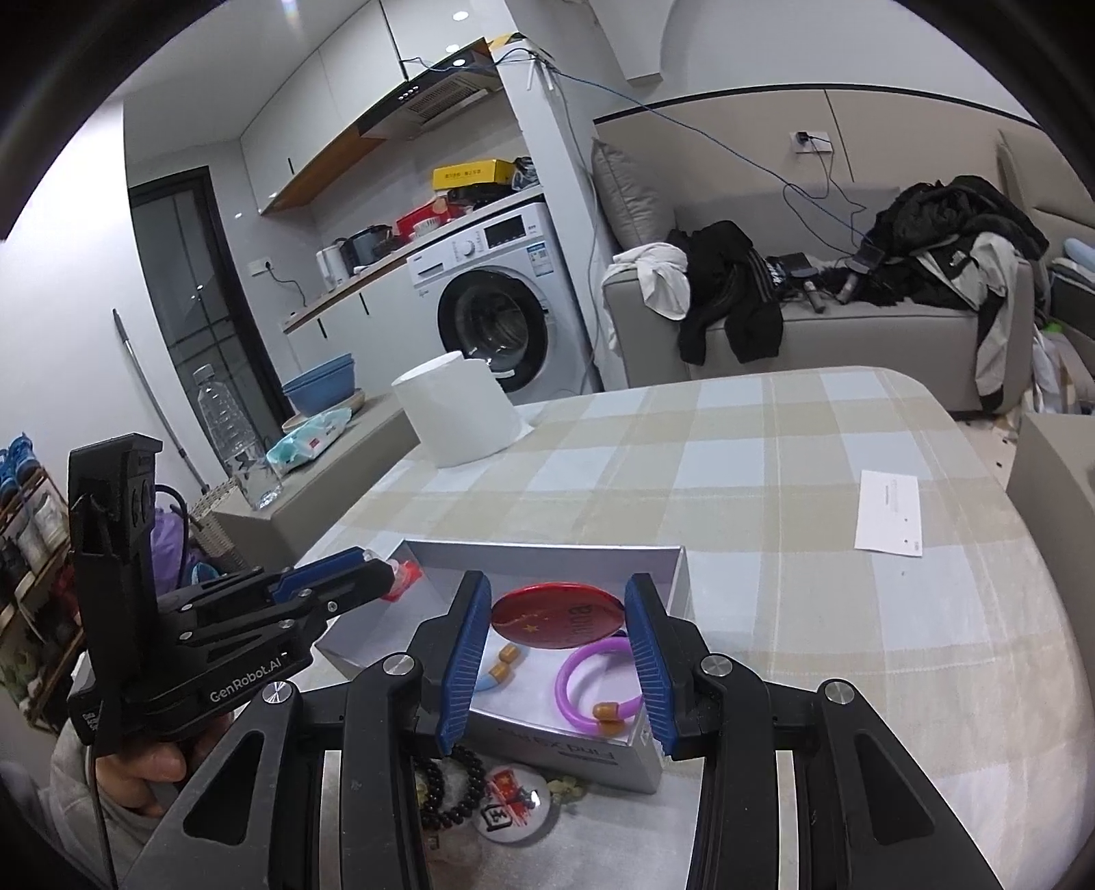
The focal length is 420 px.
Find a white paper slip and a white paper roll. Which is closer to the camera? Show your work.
White paper slip: at (887, 526), depth ~ 21.4 cm
White paper roll: at (458, 409), depth ~ 47.6 cm
Depths: 21.4 < 47.6
Answer: white paper slip
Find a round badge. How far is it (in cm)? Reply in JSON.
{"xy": [556, 613], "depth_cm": 11.9}
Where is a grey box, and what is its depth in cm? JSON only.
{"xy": [514, 721], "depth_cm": 13.0}
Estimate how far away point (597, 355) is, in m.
1.415
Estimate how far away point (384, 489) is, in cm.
51.1
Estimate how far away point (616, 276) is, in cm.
106.1
